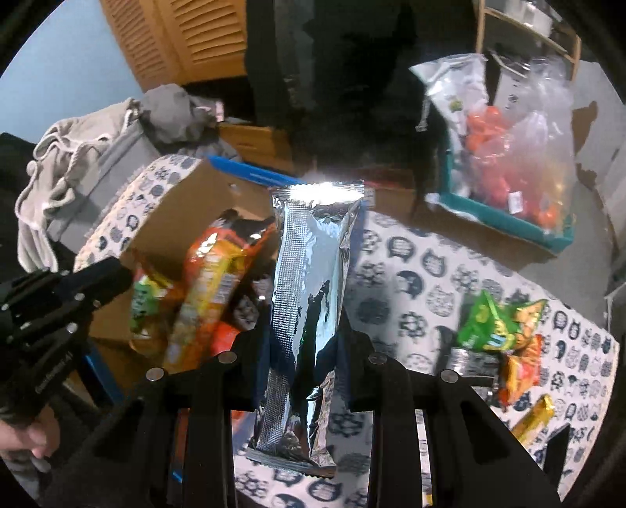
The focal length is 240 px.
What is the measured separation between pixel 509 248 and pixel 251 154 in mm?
885

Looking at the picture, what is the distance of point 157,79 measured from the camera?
0.66 metres

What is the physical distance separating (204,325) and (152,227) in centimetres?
14.2

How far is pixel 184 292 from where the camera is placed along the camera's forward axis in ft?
0.84

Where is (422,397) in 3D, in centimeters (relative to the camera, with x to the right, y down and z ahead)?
(4.0, 4.8, 6.2)

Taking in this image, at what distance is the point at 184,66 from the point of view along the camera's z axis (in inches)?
22.43

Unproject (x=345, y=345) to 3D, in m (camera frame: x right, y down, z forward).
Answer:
(0.017, 0.036, 0.089)

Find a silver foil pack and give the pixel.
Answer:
(309,309)

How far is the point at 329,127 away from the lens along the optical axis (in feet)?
1.51

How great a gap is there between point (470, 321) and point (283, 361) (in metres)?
0.24

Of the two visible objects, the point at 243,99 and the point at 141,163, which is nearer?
the point at 141,163

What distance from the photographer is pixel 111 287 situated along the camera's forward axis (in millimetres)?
126

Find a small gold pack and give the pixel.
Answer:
(534,420)

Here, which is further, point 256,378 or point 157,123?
point 157,123

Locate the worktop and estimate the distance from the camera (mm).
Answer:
[411,281], 270 mm

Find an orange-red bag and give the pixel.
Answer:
(522, 371)

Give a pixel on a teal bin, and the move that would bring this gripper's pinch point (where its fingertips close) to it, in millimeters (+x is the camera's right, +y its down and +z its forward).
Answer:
(505,223), offset (374, -91, 200)

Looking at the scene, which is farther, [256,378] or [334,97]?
[334,97]

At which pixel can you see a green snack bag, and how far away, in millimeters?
(493, 324), 200 millimeters

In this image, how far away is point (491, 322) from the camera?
202 mm

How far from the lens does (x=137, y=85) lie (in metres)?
0.72

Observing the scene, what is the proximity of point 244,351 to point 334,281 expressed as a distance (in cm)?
4.7

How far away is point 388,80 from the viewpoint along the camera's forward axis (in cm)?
39.8
